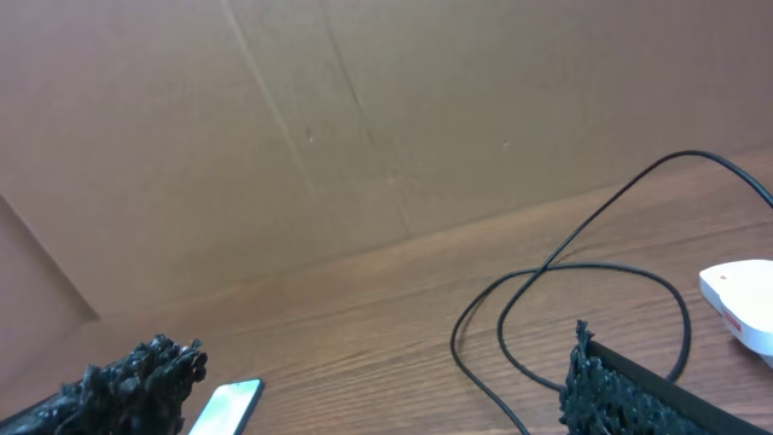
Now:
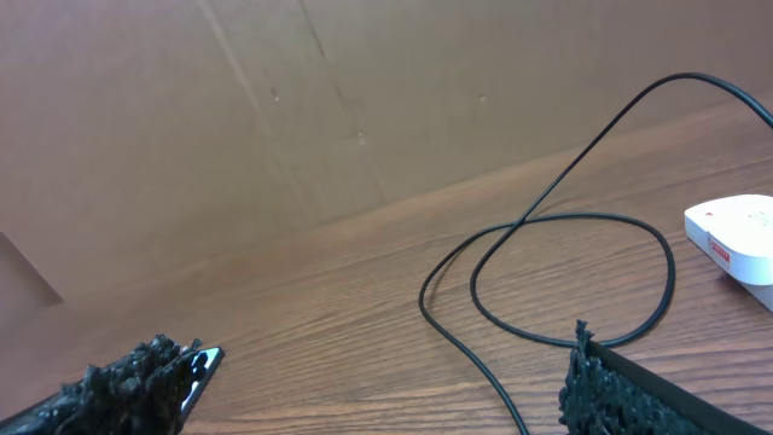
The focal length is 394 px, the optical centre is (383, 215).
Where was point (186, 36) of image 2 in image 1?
[229, 83]
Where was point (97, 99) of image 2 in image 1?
[144, 137]
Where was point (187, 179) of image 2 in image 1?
[223, 211]
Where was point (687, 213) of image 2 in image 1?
[702, 274]
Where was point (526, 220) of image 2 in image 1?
[548, 267]
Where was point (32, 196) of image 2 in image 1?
[78, 222]
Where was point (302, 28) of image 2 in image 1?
[338, 78]
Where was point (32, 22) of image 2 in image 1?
[91, 69]
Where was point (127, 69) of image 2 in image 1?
[173, 111]
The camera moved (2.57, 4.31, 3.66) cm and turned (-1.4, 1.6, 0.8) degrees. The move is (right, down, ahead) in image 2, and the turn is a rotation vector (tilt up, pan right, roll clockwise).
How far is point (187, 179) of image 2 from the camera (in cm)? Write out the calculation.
Same point in image 1: (223, 211)
Lens distortion: small
With the camera's turn undone = (223, 211) rotated by (1.4, -1.6, -0.8) degrees = (210, 204)
Parallax in y = 204 - 179 = 25 px
Pixels from centre = 204 - 215 = -11 px
Depth = (focal length * move down - pixels from centre * move ahead) / parallax = (394 * 4.31 - (-11) * 3.66) / 25 = (1698.14 - (-40.26)) / 25 = 1738.4 / 25 = 69.5 cm
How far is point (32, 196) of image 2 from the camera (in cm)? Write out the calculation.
Same point in image 1: (78, 222)
Lens distortion: small
With the camera's turn undone = (78, 222) rotated by (1.4, -1.6, -0.8) degrees = (60, 217)
Parallax in x = 60 - 32 = 28 px
Pixels from centre = 60 - 383 = -323 px
Depth = (focal length * move right - pixels from centre * move ahead) / parallax = (394 * 2.57 - (-323) * 3.66) / 28 = (1012.58 - (-1182.18)) / 28 = 2194.76 / 28 = 78.4 cm
